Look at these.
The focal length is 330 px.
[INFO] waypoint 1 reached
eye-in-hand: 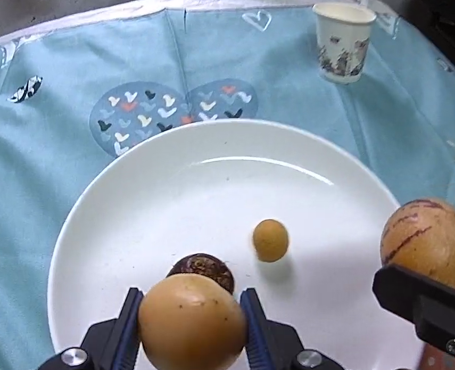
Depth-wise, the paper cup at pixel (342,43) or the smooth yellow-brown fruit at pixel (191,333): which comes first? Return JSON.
{"estimate": "smooth yellow-brown fruit"}
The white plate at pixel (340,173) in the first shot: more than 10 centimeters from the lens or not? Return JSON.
{"estimate": true}
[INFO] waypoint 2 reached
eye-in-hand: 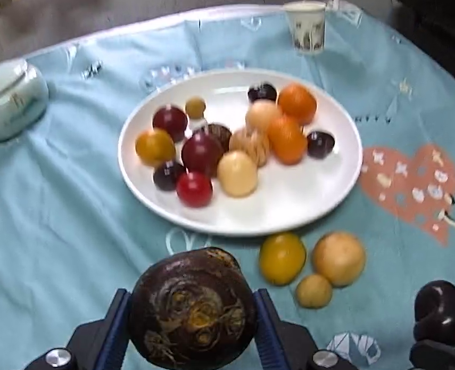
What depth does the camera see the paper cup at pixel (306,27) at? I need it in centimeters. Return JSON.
{"estimate_cm": 47.4}
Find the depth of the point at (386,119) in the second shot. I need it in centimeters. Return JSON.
{"estimate_cm": 39.5}
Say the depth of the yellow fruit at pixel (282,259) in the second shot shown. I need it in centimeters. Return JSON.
{"estimate_cm": 24.5}
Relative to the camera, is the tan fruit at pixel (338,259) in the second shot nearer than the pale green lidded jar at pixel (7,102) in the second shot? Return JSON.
{"estimate": true}
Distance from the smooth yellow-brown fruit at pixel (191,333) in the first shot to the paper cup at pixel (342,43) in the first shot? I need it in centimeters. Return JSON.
{"estimate_cm": 33.2}
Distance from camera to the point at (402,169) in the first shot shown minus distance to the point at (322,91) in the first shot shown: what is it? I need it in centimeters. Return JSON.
{"estimate_cm": -5.4}
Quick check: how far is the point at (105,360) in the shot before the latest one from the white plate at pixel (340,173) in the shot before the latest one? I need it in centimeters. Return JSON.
{"estimate_cm": 22.4}
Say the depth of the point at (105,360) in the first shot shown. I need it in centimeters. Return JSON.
{"estimate_cm": 7.2}
